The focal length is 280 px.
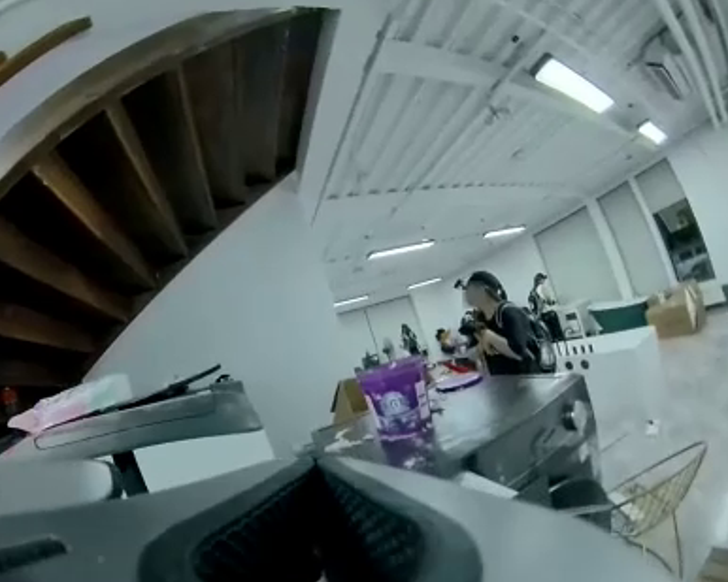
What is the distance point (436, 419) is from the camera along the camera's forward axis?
666 millimetres

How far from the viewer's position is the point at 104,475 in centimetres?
9.2

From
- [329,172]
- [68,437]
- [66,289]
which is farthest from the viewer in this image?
[329,172]

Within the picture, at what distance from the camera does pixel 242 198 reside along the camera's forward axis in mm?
1805

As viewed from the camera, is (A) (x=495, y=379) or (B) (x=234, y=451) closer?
(B) (x=234, y=451)

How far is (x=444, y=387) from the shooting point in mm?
923

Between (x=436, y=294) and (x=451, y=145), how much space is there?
3.751 m

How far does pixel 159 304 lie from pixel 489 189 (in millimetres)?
4020

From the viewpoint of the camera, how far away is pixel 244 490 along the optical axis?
0.211 feet

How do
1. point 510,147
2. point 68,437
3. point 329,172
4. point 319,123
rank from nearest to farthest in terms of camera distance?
point 68,437, point 319,123, point 329,172, point 510,147

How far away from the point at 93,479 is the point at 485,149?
11.583 feet

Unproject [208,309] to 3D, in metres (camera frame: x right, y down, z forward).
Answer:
(-0.968, 0.107, 1.605)

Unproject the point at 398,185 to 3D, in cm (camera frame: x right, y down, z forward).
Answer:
(40.0, -116.5, 311.2)

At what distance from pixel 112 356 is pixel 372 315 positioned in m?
5.188

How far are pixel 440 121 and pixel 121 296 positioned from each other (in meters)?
2.740

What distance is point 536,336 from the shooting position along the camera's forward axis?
1.637 m

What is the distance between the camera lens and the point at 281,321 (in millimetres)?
1780

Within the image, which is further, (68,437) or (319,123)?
(319,123)

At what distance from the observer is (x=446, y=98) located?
6.696 feet

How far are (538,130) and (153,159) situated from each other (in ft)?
11.388

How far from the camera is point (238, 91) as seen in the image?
1060mm

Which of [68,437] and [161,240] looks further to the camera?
[161,240]

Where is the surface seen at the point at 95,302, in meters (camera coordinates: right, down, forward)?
(-1.307, 0.028, 1.027)
